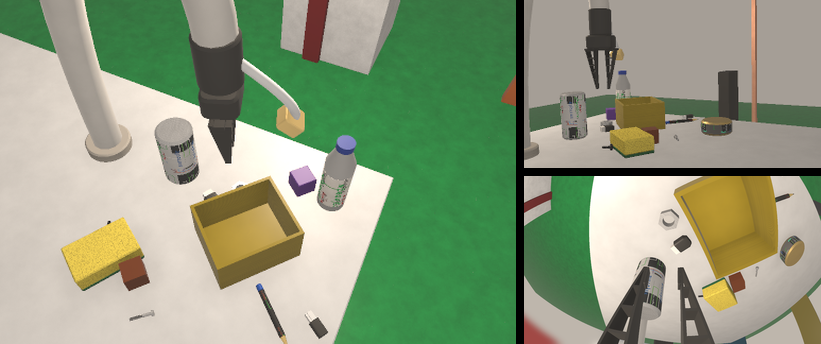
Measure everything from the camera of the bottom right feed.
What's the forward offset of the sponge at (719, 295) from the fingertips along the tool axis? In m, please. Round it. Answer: 0.07 metres.
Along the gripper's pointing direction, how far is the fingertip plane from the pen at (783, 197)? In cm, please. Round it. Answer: 11 centimetres.
